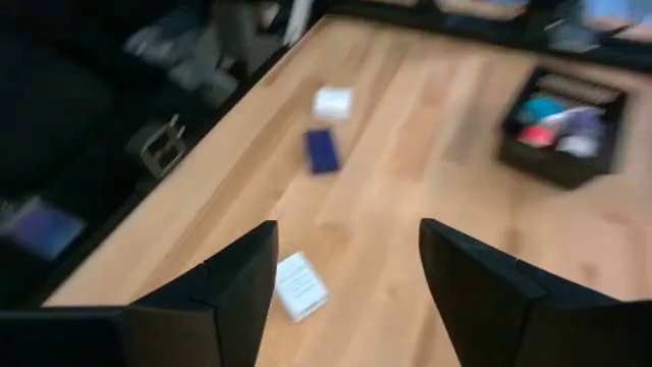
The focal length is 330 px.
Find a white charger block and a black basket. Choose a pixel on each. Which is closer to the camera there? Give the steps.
White charger block: at (302, 291), depth ≈ 28.2 cm
Black basket: at (566, 169), depth ≈ 33.0 cm
Comparison: 28.2 < 33.0
Closer: white charger block
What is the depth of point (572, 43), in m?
0.498
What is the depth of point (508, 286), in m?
0.063
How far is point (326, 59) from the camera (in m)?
0.537
